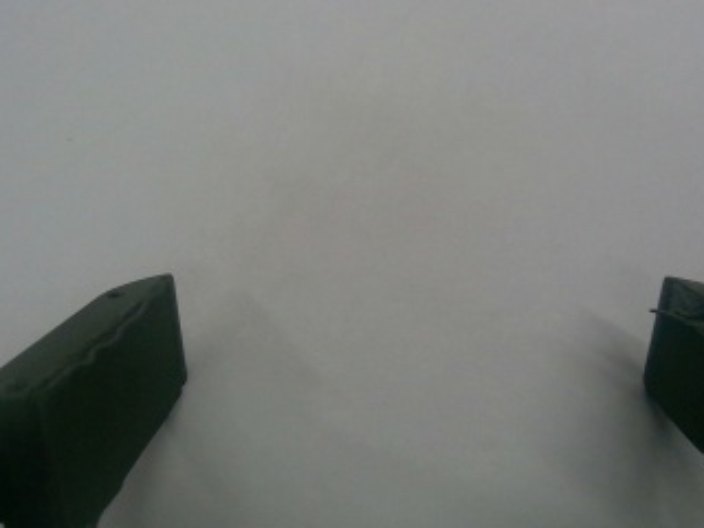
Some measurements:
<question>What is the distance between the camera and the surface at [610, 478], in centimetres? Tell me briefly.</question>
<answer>The camera is 10.6 cm from the surface at [610, 478].</answer>
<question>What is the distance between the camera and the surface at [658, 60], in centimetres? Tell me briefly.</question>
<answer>The camera is 14.1 cm from the surface at [658, 60].</answer>
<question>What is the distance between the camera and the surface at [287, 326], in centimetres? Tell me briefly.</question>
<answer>The camera is 12.1 cm from the surface at [287, 326].</answer>
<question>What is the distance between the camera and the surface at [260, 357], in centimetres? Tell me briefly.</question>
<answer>The camera is 11.9 cm from the surface at [260, 357].</answer>
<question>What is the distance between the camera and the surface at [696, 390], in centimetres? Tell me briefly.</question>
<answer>The camera is 7.6 cm from the surface at [696, 390].</answer>
